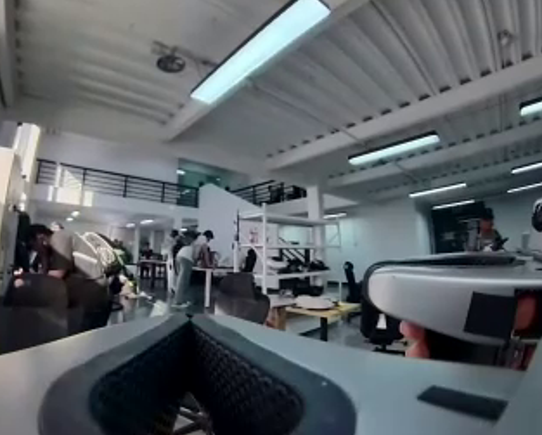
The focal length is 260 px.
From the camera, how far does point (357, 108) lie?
2.868 meters

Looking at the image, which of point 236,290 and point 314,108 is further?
point 314,108

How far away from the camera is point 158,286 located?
482.6 cm

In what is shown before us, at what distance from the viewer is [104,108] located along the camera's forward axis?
2.288m

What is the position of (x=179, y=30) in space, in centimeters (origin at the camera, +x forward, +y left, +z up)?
(149.8, 57.1, 133.3)

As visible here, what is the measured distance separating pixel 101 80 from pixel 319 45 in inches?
75.97

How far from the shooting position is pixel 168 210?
4533mm

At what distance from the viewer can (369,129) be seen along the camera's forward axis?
311.4cm

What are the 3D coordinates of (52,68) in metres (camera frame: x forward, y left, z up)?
(1.493, 1.797, 1.297)

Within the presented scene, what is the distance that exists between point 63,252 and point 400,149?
11.584ft

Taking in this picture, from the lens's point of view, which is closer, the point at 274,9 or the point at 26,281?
the point at 26,281

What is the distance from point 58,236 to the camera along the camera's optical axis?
1.426 meters

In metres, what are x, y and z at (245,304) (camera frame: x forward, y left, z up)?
(1.752, 0.155, -0.582)

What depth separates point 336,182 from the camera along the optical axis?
4.770m

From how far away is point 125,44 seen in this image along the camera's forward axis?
58.97 inches

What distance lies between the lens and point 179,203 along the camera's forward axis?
4690 millimetres

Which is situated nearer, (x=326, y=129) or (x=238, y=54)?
(x=238, y=54)

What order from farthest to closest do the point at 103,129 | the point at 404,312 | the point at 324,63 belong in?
the point at 103,129
the point at 324,63
the point at 404,312

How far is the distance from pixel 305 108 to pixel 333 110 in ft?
1.097

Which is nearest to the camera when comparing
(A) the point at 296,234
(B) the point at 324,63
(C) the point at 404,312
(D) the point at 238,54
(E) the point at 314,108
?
(C) the point at 404,312

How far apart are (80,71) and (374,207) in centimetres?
550.6

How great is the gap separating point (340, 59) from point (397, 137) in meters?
1.874

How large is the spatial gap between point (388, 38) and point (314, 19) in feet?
3.176
